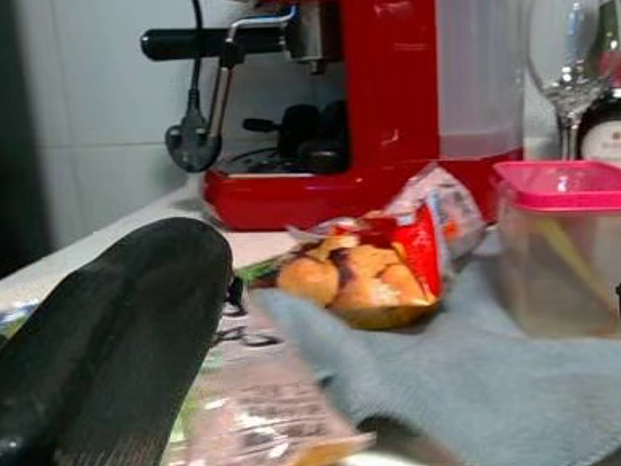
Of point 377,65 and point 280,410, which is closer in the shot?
point 280,410

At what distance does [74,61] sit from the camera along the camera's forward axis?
0.727 m

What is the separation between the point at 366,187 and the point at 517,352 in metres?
0.246

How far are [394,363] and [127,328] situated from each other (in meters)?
0.196

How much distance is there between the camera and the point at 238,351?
23.8 centimetres

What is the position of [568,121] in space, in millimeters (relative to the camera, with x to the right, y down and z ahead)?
(216, -94, 525)

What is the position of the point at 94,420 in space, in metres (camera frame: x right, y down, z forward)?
(-0.021, 0.018, 0.066)

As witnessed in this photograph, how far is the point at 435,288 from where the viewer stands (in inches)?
11.16

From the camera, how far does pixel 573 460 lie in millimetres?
192

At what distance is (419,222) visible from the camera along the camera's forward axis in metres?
0.303

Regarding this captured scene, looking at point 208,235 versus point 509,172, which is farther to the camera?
point 509,172

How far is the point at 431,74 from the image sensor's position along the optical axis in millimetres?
460

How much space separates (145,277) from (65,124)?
0.727 meters

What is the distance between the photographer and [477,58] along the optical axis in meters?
0.458

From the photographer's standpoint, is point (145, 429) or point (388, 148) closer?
point (145, 429)

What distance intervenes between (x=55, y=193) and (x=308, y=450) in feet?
2.100

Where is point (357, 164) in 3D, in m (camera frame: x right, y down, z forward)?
(0.036, -0.051, 0.486)

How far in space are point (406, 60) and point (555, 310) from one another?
0.808ft

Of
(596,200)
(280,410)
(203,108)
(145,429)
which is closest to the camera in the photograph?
(145,429)

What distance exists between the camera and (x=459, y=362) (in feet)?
0.835

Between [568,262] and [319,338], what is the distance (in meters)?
0.110

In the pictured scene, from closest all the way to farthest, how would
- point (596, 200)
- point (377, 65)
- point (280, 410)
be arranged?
point (280, 410) < point (596, 200) < point (377, 65)

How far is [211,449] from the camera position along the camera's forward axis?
18.8 centimetres
